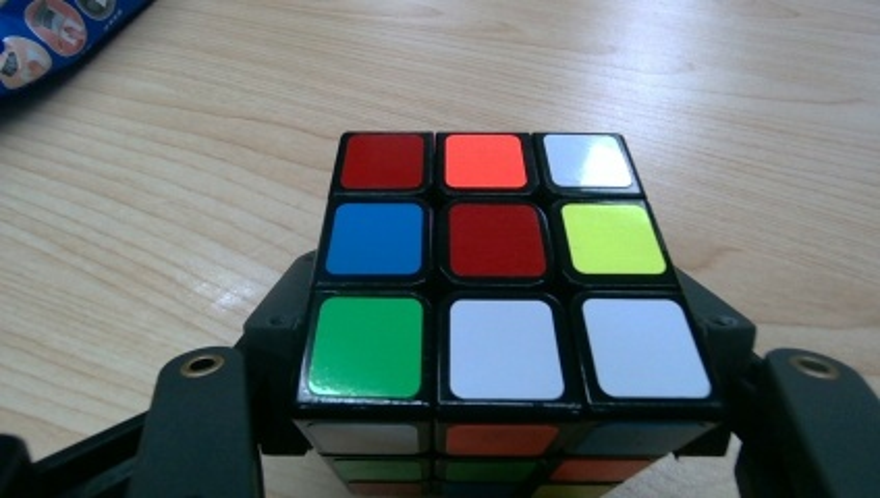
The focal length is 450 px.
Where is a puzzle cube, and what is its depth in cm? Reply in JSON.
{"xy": [488, 274], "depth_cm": 7.1}
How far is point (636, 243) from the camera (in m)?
0.07
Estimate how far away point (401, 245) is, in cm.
7.4
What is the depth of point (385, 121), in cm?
17.3
